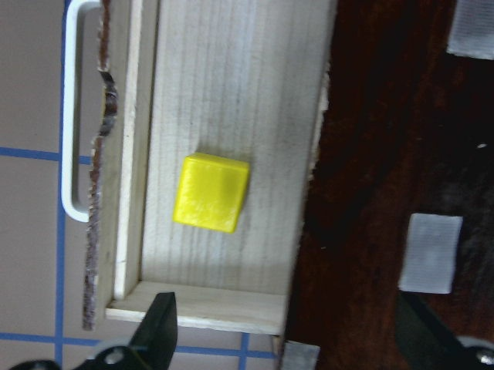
<question>i wonder if the block at (213, 181) is wider than 3 centimetres</question>
<answer>Yes.</answer>
